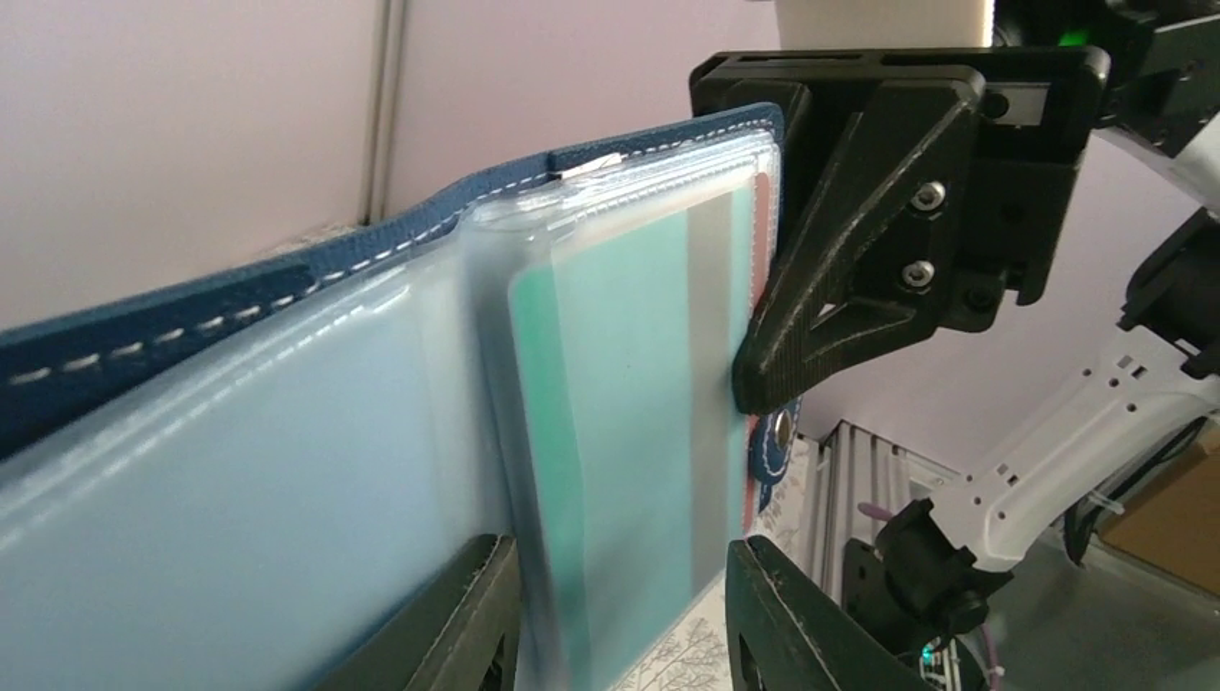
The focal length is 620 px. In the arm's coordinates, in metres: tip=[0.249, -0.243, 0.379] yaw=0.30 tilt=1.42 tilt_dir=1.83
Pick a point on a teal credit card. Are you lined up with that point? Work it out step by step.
Teal credit card: at (629, 310)
Spot straight below the gripper: (601, 617)
Offset right in the image ≈ -0.008 m (as if seen from straight overhead; perspective puts the point's pixel right of the landing spot)
Offset up in the image ≈ 0.020 m
Image right, in the arm's axes = (cos(yaw), sin(yaw)) = (cos(0.30), sin(0.30)) = (0.955, 0.296)
Image up, in the arm's axes = (-sin(yaw), cos(yaw)) = (-0.296, 0.955)
Move = offset right · image right + offset up · image up = -0.008 · (0.955, 0.296) + 0.020 · (-0.296, 0.955) = (-0.014, 0.017) m
Goal = tip + move = (0.249, -0.243) + (-0.014, 0.017) = (0.235, -0.226) m
Length of the move = √((-0.014)² + 0.017²) = 0.022 m
Lined up (within 0.02 m)? 0.022 ≥ 0.02, so no
